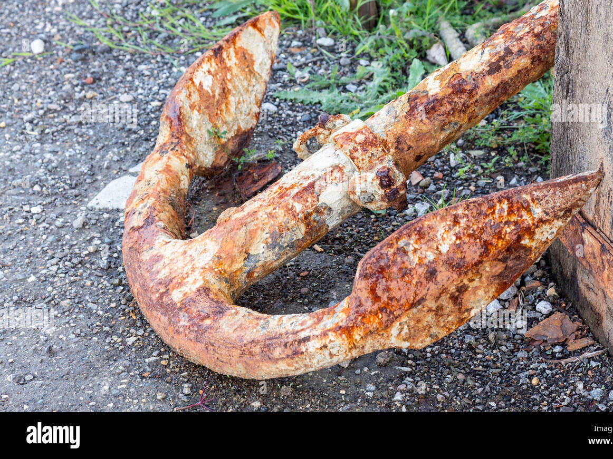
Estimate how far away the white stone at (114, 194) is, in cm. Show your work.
Edge pixels: (99, 210), (134, 176)
Real size ~ 24.5 cm
Size in the image = sqrt((134 - 99)**2 + (210 - 176)**2) = 49 px
Focal length ~ 610 px
Depth = focal length * real size / size in the image = 610 * 24.5 / 49 = 305.0 cm
